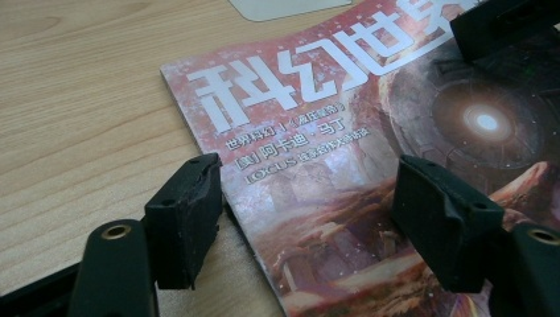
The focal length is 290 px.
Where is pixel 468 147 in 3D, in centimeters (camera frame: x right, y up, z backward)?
(8.2, 0.5, -12.5)

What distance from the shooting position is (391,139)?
0.125 meters

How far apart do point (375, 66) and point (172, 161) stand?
0.111 meters

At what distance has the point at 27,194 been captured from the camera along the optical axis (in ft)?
0.337

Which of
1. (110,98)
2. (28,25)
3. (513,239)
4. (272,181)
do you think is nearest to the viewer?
(513,239)

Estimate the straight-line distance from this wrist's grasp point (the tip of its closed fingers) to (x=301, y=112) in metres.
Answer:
0.033

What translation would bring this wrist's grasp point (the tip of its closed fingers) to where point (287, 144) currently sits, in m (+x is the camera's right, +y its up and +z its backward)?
(-0.007, 0.013, -0.006)

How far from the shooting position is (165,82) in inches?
5.66

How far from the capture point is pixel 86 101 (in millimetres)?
131

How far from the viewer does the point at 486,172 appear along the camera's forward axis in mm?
118

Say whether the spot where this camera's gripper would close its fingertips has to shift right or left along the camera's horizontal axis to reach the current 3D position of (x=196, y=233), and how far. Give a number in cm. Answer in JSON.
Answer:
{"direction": "left", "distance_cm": 3.1}

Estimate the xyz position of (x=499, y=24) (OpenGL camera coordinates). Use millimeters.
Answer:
(102, 63, -133)

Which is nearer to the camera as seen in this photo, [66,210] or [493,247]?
[493,247]

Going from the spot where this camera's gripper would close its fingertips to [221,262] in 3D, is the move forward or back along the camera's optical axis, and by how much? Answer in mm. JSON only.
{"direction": "back", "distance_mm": 17}

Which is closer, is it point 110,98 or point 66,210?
point 66,210

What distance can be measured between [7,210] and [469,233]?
0.463 feet

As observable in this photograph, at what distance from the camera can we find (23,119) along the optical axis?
0.398 feet

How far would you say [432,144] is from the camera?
125 mm

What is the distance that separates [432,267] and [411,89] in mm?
95

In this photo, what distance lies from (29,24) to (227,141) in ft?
0.467

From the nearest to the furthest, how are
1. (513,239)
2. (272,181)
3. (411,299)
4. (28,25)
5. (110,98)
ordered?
(513,239) → (411,299) → (272,181) → (110,98) → (28,25)

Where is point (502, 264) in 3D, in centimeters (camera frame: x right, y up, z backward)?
(4.7, -2.2, -6.0)

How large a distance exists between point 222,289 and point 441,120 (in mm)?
118

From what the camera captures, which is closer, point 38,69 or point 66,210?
point 66,210

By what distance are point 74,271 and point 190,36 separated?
0.145 m

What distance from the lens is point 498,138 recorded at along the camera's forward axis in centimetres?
12.7

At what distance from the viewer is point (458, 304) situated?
0.084 metres
